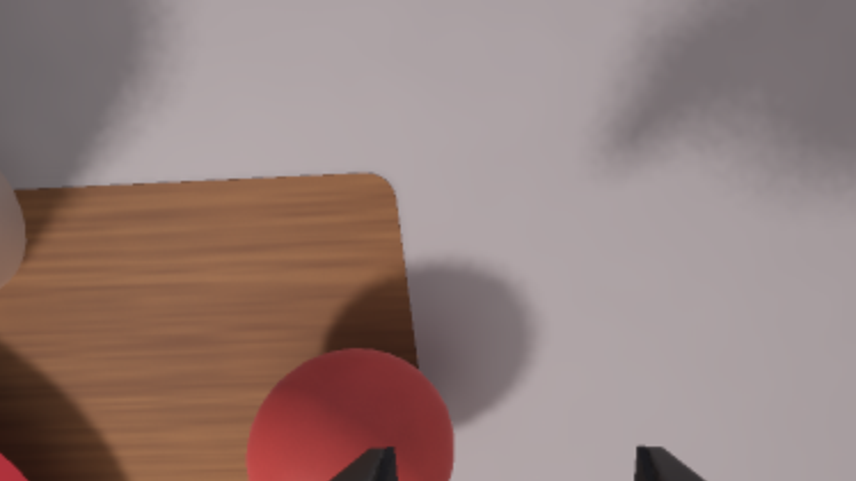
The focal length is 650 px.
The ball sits 0.064 m from the gripper's fingertips.
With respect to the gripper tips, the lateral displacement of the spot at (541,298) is 0.010 m to the right.
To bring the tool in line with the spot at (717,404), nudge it right.
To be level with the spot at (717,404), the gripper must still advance 0.092 m.
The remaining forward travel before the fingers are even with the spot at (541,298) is 0.091 m.
